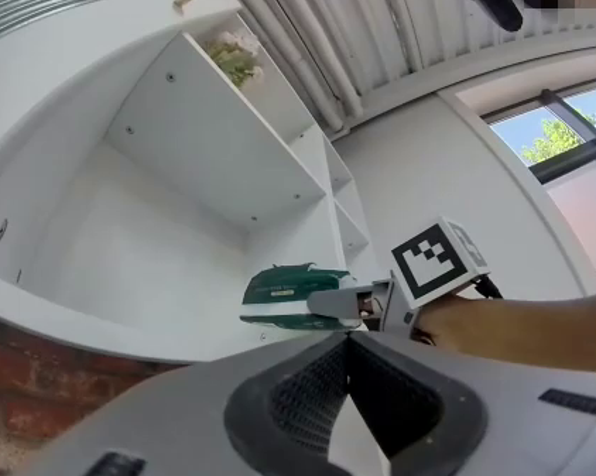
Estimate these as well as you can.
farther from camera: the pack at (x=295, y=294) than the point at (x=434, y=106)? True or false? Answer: False.
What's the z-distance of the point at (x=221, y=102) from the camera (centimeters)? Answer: About 29.1cm.
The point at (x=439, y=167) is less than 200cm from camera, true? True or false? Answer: True.
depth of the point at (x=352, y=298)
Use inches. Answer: About 8.6in.
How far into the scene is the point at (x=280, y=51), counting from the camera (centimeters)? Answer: About 92.1cm.
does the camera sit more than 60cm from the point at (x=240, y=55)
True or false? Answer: False.
